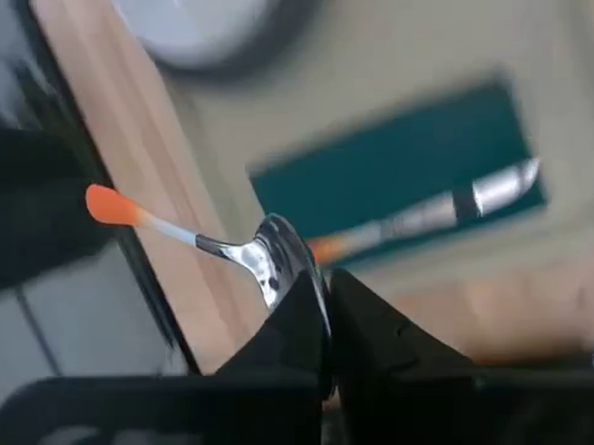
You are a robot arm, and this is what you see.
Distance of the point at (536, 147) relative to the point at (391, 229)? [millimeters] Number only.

132

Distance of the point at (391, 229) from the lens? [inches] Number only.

14.5

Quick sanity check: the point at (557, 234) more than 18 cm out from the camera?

Yes

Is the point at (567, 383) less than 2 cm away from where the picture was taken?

No

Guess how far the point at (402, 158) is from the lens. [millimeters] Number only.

350

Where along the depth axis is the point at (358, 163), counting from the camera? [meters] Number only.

0.367

